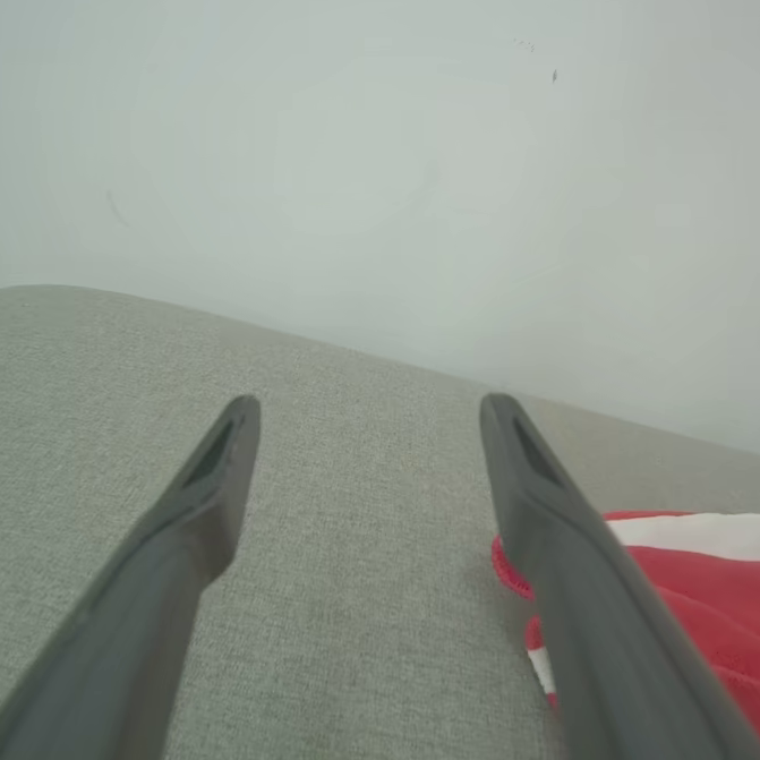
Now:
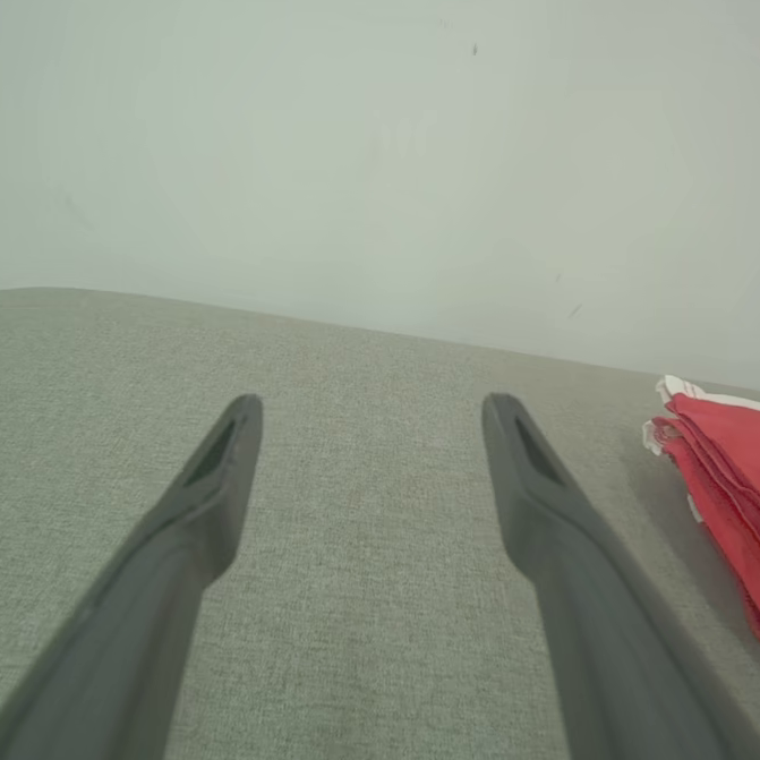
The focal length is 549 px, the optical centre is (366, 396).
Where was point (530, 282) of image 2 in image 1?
[581, 315]
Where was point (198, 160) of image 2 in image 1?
[241, 158]
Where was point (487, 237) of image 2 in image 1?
[540, 263]
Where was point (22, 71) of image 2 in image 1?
[64, 51]
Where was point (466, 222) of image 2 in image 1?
[518, 246]
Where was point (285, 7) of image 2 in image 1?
[349, 3]
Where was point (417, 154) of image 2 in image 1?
[474, 170]
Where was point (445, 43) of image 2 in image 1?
[516, 54]
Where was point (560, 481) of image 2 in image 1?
on the gripper
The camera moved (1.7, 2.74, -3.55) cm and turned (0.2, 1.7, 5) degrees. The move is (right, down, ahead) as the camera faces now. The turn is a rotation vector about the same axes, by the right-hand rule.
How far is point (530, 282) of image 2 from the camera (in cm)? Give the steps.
In image 1: (581, 315)
Lens distortion: small
Corrected for the turn = (581, 315) rotated by (-0.2, -1.7, -5) degrees = (555, 300)
Disparity in x = 555 − 530 = 25 px
Pixels from centre = 555 − 366 = 189 px
Depth = (focal length × move right − pixels from centre × move ahead) ÷ disparity = (549 × 1.7 − 189 × (-3.55)) ÷ 25 = (933.3 − (-670.95)) ÷ 25 = 1604.25 ÷ 25 = 64.2 cm
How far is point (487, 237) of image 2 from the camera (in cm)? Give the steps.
In image 1: (540, 263)
Lens distortion: small
Corrected for the turn = (540, 263) rotated by (-0.2, -1.7, -5) degrees = (510, 252)
Disparity in x = 510 − 487 = 23 px
Pixels from centre = 510 − 366 = 144 px
Depth = (focal length × move right − pixels from centre × move ahead) ÷ disparity = (549 × 1.7 − 144 × (-3.55)) ÷ 23 = (933.3 − (-511.2)) ÷ 23 = 1444.5 ÷ 23 = 62.8 cm
